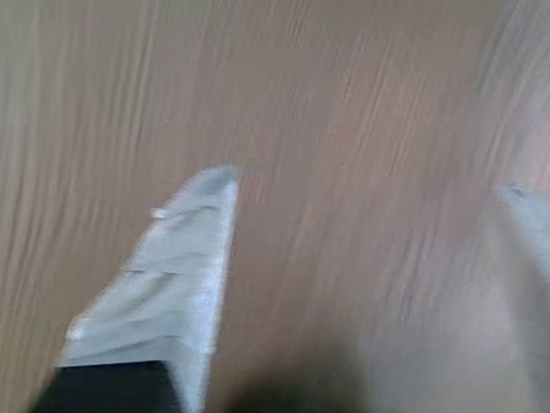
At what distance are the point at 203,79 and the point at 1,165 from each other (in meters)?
0.125

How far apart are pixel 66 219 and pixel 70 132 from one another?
5.7 centimetres

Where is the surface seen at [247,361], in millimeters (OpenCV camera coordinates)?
(-25, 147, 508)

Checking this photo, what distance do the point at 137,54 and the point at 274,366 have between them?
342 millimetres

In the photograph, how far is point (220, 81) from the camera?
0.346 meters

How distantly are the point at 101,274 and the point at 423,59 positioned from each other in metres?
0.300

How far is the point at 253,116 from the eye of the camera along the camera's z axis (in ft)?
1.226

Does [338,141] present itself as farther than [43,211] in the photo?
Yes

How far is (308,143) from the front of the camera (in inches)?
16.26

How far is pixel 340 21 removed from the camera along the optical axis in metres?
0.372

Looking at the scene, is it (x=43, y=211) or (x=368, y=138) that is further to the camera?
(x=368, y=138)

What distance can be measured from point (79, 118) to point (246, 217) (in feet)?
0.490

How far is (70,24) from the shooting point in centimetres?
28.4

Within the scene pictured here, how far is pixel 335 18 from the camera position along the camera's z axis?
14.53 inches

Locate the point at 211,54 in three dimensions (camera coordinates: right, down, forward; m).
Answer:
(-0.038, -0.094, 0.334)

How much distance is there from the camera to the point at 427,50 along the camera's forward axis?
43.2cm

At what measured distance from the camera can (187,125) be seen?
0.349 metres

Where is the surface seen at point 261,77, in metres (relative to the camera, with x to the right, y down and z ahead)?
(-0.008, -0.086, 0.361)

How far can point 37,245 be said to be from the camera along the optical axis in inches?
13.20

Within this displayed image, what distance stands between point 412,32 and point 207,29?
176 mm
